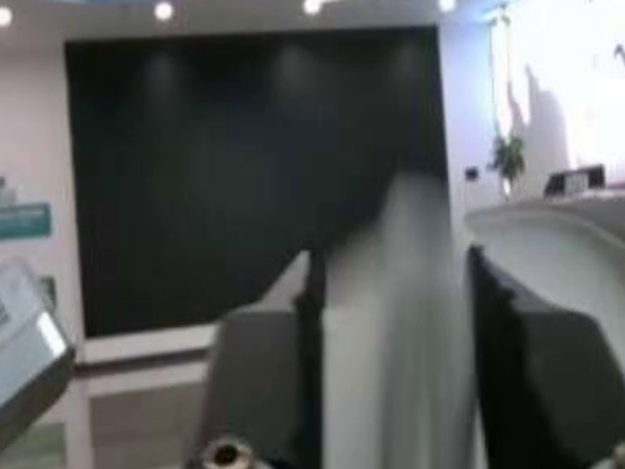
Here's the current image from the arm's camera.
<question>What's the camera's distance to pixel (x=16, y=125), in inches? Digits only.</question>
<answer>245.9</answer>
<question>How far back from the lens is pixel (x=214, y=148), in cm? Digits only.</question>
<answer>613.5</answer>
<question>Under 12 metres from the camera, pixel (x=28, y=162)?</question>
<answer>yes</answer>
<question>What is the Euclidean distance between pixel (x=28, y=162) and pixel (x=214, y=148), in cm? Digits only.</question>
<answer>152.8</answer>
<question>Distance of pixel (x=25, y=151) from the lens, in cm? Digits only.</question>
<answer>620.7</answer>
